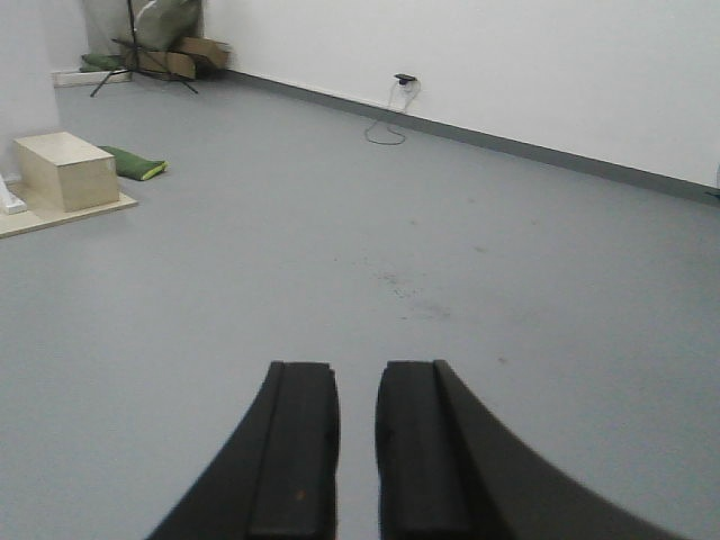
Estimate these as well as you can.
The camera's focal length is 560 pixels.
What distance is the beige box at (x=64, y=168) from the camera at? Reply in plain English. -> I'd estimate 2.29 m.
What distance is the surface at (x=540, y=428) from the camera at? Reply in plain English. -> I'd estimate 1.41 m.
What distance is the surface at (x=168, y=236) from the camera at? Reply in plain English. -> I'd estimate 2.26 m.
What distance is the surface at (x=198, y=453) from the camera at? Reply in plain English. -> I'd estimate 1.26 m.
